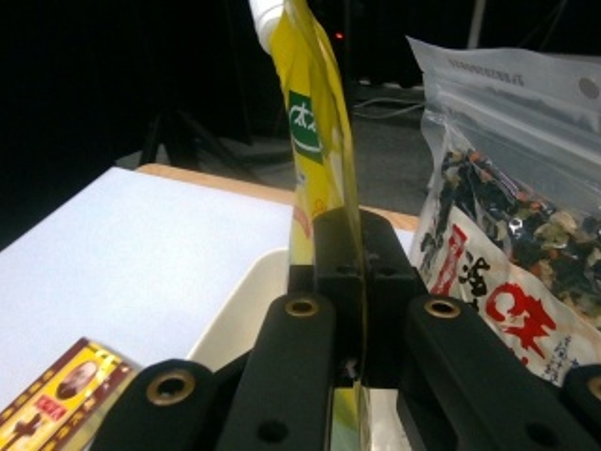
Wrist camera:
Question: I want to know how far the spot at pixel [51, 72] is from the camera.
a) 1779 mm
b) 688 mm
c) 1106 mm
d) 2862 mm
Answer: c

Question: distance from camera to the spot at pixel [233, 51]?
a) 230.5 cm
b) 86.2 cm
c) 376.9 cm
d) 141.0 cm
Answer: d

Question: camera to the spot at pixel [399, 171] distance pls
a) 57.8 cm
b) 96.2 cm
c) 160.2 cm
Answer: c

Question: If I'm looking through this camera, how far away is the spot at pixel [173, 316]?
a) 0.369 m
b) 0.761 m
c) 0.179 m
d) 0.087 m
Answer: a

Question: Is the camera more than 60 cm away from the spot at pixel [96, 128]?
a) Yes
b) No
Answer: a

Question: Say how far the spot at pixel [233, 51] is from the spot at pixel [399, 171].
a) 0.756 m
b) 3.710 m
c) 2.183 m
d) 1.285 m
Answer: a

